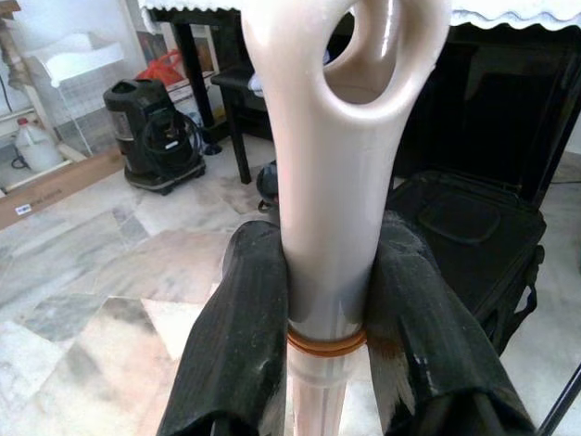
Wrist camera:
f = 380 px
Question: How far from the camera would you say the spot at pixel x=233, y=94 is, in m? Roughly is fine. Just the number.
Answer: 1.27

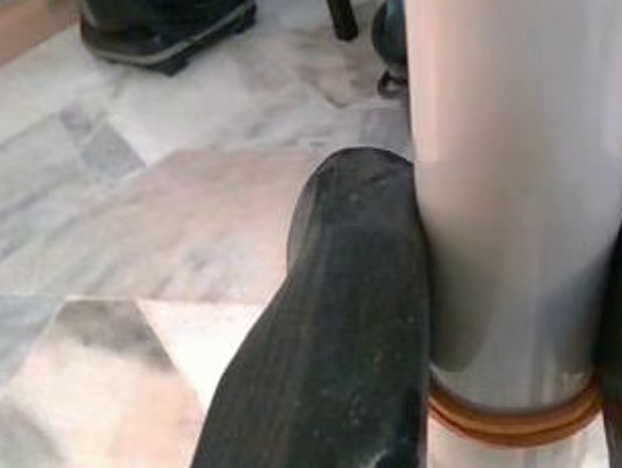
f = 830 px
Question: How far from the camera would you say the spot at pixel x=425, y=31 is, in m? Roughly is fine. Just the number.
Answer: 0.07

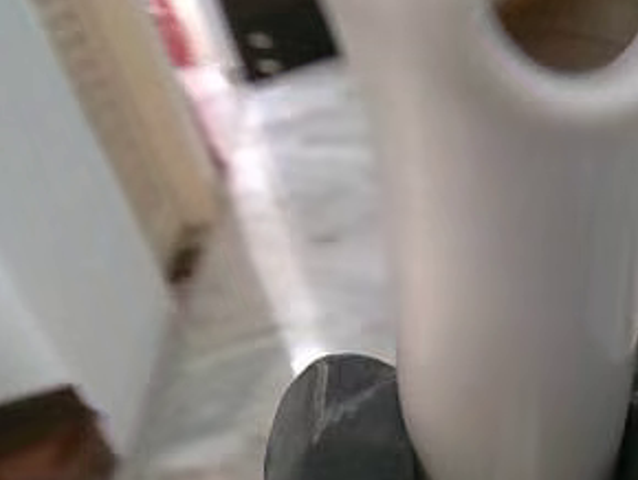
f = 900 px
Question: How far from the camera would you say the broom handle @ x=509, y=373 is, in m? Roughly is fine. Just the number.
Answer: 0.07

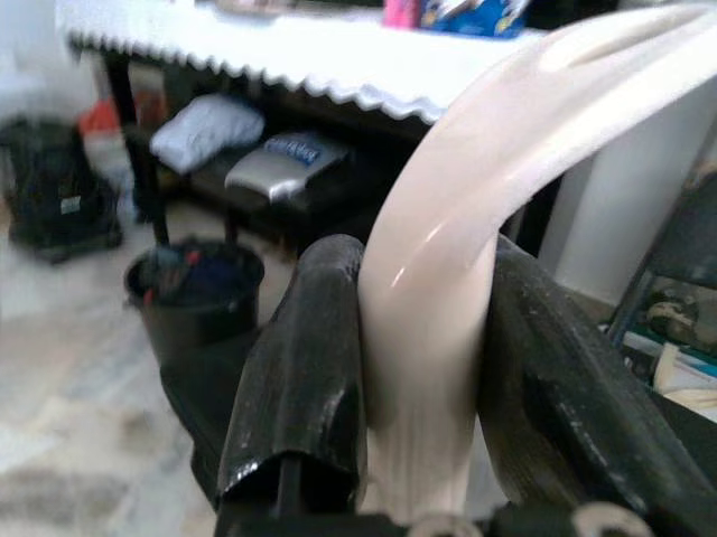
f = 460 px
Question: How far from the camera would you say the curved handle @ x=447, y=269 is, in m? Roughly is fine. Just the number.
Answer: 0.06

